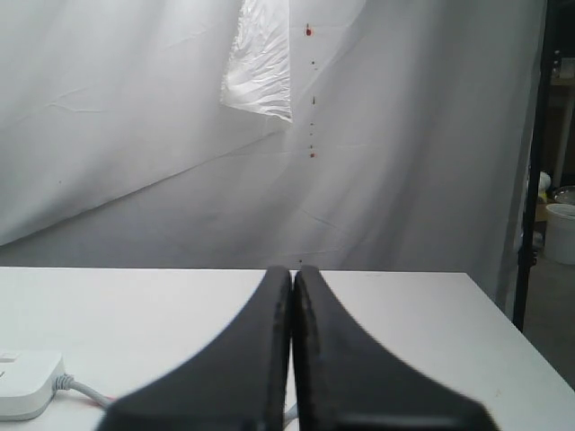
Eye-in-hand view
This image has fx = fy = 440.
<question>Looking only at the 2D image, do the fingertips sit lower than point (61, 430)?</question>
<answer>No</answer>
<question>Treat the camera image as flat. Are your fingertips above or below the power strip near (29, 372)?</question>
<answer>Above</answer>
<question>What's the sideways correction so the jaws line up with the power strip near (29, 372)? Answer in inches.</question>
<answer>9.2in to the left</answer>
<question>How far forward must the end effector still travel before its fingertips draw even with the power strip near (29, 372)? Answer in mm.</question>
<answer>About 229mm</answer>
